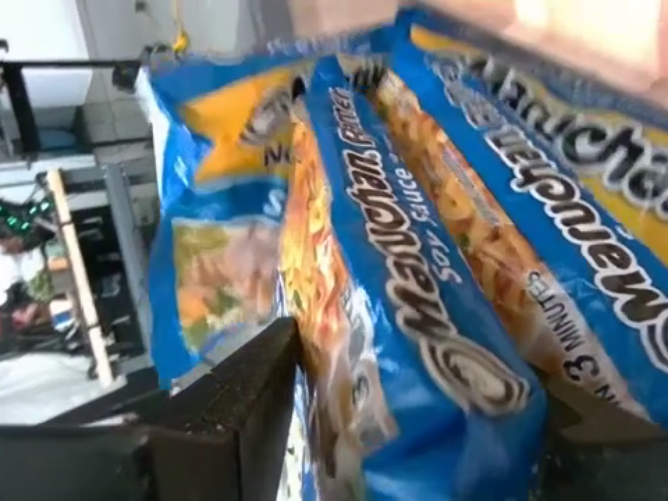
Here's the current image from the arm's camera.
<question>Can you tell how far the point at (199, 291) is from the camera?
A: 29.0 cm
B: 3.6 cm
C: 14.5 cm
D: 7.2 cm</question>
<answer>C</answer>
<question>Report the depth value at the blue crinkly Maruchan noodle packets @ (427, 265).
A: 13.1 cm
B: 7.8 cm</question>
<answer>B</answer>
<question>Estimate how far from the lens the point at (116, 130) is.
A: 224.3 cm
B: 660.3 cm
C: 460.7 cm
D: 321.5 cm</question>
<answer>D</answer>
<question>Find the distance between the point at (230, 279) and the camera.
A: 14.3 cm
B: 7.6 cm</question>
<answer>A</answer>
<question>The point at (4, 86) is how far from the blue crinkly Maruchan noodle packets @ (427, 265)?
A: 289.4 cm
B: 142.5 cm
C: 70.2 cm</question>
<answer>A</answer>
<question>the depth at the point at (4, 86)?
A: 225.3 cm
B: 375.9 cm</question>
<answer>A</answer>
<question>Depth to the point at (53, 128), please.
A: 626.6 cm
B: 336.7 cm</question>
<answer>B</answer>
